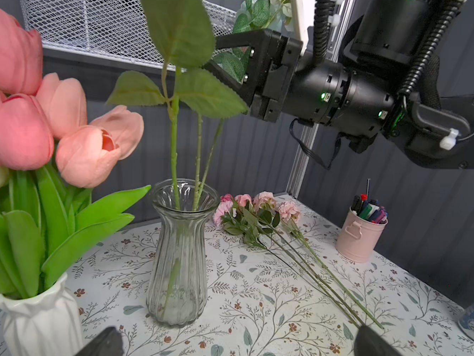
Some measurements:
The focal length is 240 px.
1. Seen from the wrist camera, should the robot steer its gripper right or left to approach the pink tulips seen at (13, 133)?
left
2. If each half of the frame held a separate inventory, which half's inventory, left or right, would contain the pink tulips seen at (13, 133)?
left
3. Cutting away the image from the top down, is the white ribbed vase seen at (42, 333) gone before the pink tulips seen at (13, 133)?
no
